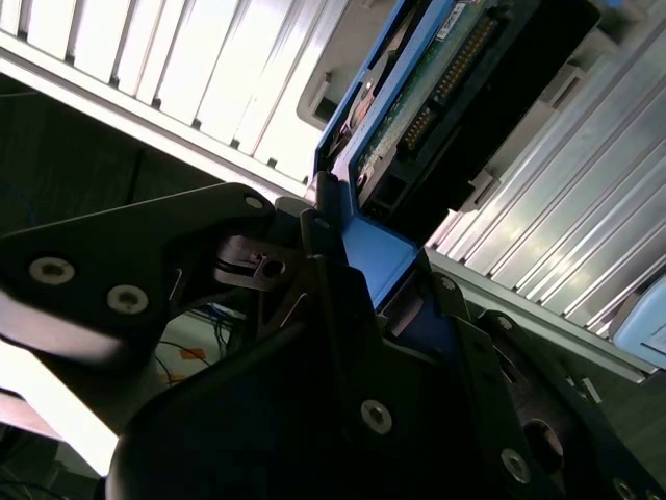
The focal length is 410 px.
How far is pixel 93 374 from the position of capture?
6.8 centimetres

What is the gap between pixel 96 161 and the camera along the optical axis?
1.272 meters

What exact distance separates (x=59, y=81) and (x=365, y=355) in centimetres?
43.2

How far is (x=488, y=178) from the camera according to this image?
388 millimetres

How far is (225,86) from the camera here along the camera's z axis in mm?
377

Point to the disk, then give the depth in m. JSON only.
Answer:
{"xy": [447, 94], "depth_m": 0.120}

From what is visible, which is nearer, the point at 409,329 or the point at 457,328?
the point at 457,328

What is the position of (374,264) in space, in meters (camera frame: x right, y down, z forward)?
(0.014, 0.006, 0.139)

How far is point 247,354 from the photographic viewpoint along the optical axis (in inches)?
2.87

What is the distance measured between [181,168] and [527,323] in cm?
109.8

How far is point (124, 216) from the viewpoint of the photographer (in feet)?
0.280

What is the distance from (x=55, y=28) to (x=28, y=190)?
1.228 meters

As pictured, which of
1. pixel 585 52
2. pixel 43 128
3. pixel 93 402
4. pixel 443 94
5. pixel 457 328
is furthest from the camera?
pixel 43 128

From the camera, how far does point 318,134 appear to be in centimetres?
39.8

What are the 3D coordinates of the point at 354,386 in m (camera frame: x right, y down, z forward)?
(0.004, 0.024, 0.071)

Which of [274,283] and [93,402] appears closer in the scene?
[93,402]

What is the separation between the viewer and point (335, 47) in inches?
13.88

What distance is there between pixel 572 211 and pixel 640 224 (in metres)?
0.080
